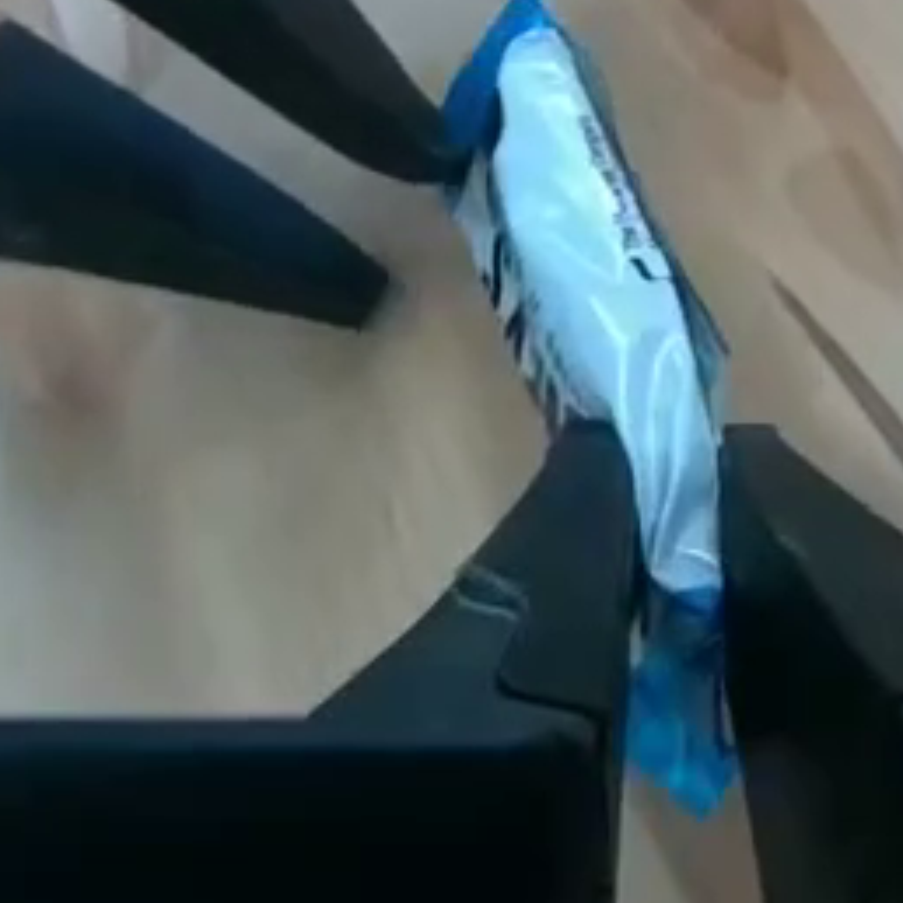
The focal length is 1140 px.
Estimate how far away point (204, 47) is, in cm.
12.9
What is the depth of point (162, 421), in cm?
17.8
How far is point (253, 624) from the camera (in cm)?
15.5
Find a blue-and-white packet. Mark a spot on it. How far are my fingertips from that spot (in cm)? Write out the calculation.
Where the fingertips would meet: at (690, 483), depth ≈ 10.9 cm
Blue-and-white packet: at (610, 334), depth ≈ 11.4 cm
Ahead = object depth - fingertip depth = 11.4 - 10.9 = 0.5 cm
Right of the fingertips ≈ -0.7 cm
Down from the fingertips ≈ -1.4 cm
Total distance = √(ahead² + right² + down²) = √(0.5² + (-0.7)² + (-1.4)²) = 1.6 cm
